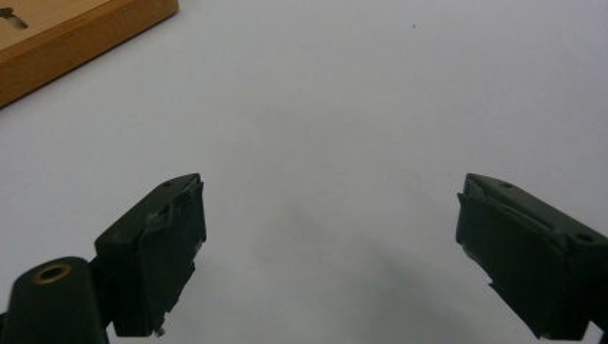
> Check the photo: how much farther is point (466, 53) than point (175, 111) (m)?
Estimated 0.033 metres.
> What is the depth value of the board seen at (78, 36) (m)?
It's 0.168 metres away.
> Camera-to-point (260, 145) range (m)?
That's 0.156 metres.
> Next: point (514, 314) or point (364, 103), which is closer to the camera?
Should be point (514, 314).
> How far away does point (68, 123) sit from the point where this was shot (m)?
0.160 metres or so.
